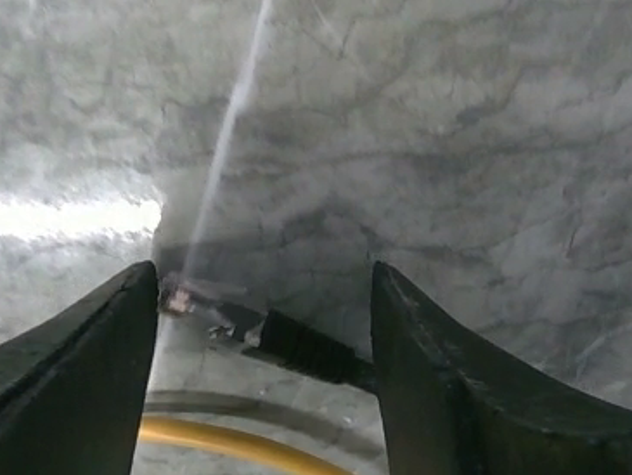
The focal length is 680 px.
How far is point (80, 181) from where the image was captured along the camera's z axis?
147mm

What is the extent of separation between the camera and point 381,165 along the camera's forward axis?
0.471ft

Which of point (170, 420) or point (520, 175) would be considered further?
point (170, 420)

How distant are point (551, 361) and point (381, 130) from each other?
0.219ft

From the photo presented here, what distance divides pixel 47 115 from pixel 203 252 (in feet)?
0.147

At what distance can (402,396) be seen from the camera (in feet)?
0.357

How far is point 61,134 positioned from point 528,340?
113 mm

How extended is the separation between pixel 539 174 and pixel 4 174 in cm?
11.5

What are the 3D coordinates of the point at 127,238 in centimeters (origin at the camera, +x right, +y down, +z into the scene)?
(-4.2, 0.0, 15.1)

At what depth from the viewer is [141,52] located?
0.447 ft

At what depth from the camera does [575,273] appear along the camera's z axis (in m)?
0.151

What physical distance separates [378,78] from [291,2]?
0.075ft

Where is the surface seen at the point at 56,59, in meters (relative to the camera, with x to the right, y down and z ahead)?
(-0.054, -0.037, 0.137)

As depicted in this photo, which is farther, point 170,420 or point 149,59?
point 170,420

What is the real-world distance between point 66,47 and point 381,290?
0.265 feet

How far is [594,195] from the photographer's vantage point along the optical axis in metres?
0.145

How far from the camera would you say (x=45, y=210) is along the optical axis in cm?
15.0

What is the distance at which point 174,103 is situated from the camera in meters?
0.140

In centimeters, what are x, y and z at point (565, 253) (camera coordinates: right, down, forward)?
(5.4, 0.3, 15.0)

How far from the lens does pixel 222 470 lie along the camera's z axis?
0.174 meters
